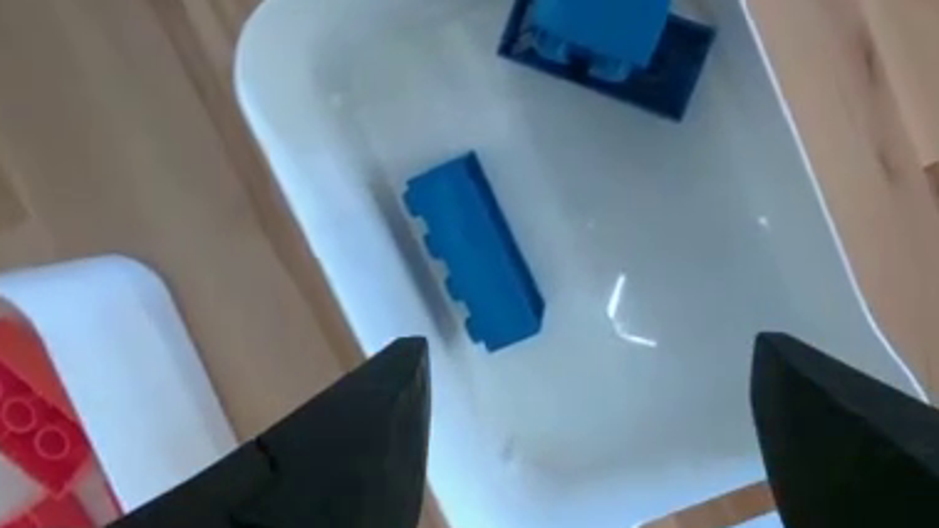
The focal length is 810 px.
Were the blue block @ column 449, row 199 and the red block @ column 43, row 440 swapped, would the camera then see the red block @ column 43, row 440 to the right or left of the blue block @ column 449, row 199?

right

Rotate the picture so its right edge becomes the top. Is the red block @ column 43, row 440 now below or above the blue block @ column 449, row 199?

below

